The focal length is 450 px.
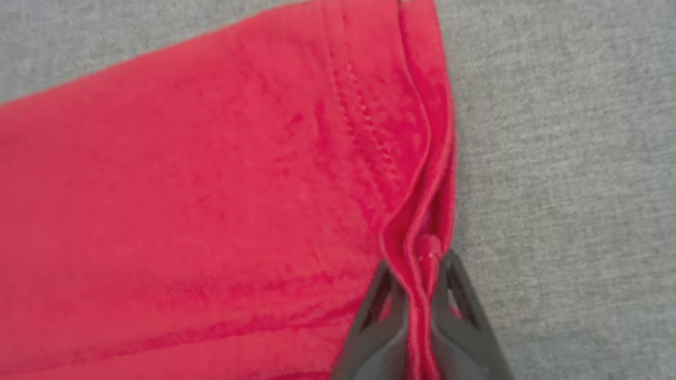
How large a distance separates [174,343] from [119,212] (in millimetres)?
37

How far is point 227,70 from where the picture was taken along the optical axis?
125mm

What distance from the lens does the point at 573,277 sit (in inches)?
3.98

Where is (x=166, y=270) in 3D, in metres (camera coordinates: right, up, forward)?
(-0.042, -0.020, 0.116)

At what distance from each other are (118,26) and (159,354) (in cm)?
9.7

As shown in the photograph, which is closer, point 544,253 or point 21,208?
point 544,253

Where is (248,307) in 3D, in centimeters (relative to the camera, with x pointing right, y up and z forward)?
(-2.1, -2.8, 11.1)

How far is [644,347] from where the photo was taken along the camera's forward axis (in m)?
0.09

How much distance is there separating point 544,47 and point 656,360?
0.08 meters

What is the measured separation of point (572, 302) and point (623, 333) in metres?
0.01

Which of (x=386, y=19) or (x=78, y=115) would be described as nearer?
(x=386, y=19)

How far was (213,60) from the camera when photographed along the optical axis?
127mm

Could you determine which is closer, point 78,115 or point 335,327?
point 335,327

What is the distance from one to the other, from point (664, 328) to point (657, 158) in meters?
0.04

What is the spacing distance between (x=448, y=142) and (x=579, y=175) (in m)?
0.03

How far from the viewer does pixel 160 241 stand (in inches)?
4.67

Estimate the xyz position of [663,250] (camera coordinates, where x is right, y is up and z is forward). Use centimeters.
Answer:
(7.7, -1.4, 9.8)

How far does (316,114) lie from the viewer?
116 millimetres

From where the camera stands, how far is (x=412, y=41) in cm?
11.6

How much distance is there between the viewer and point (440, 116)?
0.356 feet

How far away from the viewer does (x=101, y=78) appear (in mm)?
136
